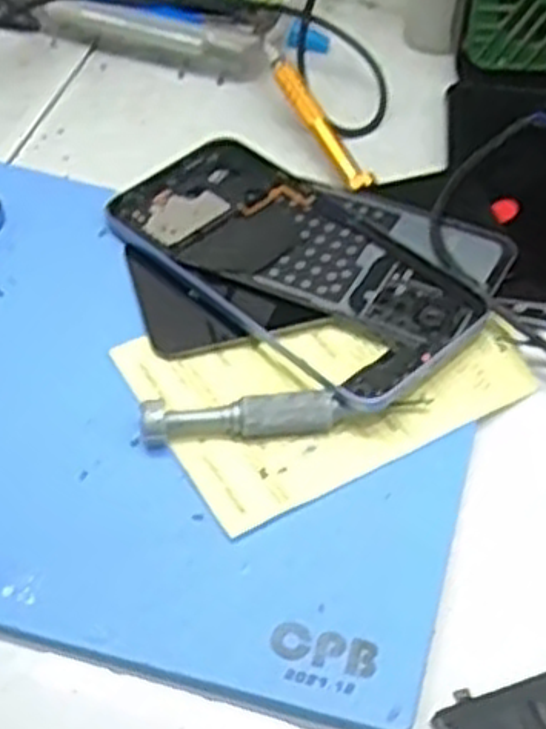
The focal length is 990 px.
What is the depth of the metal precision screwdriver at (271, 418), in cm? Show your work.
Edge pixels: (139, 431), (375, 414)
Real size parallel to the image plane ≈ 9.2 cm
Size in pixels = √((375 − 139)² + (431 − 414)²) = 237 px
Depth = focal length × real size / size in pixels = 990 × 9.2 / 237 = 38.4 cm
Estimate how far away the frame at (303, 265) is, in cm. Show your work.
Edge pixels: (174, 161), (444, 362)
Real size parallel to the image plane ≈ 14.8 cm
Size in pixels = √((444 − 174)² + (362 − 161)²) = 337 px
Depth = focal length × real size / size in pixels = 990 × 14.8 / 337 = 43.5 cm
